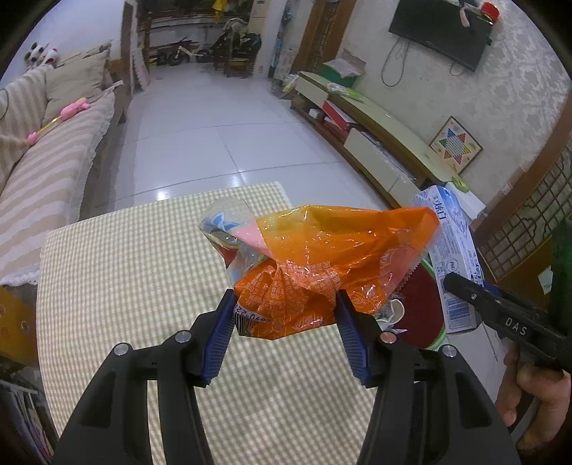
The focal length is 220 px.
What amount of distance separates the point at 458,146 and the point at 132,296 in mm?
1663

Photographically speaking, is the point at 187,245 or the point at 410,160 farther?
the point at 410,160

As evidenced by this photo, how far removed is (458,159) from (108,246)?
1684mm

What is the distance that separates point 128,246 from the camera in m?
0.301

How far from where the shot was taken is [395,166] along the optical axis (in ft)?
3.702

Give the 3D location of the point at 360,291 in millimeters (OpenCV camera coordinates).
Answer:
(40, 28, 115)

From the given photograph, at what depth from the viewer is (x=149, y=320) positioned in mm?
250

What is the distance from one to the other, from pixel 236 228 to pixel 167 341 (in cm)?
6.6

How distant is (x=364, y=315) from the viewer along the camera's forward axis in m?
0.089

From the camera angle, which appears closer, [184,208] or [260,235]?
[260,235]

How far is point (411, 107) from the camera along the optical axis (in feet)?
3.939

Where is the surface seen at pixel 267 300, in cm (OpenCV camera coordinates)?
(-0.9, 2.8, 10.1)

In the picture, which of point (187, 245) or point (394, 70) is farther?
point (394, 70)

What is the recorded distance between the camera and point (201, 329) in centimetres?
7.9

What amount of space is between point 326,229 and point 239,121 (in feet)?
5.643

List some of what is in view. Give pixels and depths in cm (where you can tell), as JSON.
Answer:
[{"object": "striped sofa", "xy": [47, 172]}, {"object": "crumpled orange plastic wrapper", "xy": [322, 265], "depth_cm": 10.7}, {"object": "checked table", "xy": [136, 272], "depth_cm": 28.3}]

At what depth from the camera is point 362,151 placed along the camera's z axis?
130.1cm

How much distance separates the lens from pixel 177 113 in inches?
56.82
